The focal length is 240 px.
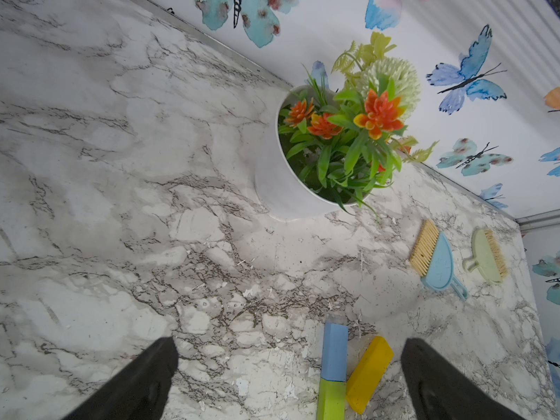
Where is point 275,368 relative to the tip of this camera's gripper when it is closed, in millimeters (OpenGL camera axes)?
(-7, -122, -180)

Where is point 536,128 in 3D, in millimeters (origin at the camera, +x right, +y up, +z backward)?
(480, 144, -427)

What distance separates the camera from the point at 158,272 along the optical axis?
0.250 meters

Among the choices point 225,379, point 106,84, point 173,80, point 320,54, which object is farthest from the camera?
point 320,54

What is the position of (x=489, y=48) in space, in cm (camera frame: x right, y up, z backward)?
(30.0, 21.7, -33.1)

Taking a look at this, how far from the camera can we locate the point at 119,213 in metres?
0.250

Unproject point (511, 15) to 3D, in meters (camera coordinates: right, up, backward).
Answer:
(0.296, 0.233, -0.294)

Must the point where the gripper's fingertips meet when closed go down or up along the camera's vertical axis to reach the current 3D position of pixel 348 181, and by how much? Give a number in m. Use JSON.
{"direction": "up", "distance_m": 0.075}

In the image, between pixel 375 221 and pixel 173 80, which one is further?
pixel 375 221

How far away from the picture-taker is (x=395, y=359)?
351mm

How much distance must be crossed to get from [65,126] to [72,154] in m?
0.030

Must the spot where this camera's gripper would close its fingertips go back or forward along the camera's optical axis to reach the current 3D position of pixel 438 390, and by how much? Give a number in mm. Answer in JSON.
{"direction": "back", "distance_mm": 24}

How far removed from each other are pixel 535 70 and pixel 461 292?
1.216 feet

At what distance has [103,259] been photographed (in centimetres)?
23.4

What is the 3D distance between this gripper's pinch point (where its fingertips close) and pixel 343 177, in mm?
137

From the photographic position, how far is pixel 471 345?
431mm

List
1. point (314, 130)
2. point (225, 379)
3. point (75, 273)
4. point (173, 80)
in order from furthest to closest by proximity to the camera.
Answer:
point (173, 80) > point (225, 379) > point (75, 273) > point (314, 130)

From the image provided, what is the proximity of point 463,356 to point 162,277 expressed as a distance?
0.521 metres

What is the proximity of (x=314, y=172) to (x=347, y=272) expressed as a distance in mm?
190

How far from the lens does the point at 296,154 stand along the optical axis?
22.4cm

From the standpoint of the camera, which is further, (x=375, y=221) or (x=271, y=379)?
(x=375, y=221)

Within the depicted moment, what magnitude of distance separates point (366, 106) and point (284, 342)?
258 millimetres

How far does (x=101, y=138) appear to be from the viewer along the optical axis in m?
0.262

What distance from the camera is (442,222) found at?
49.5 cm

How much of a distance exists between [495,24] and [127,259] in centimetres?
52.2

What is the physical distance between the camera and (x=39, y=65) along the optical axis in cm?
25.6

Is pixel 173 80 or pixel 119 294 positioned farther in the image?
pixel 173 80
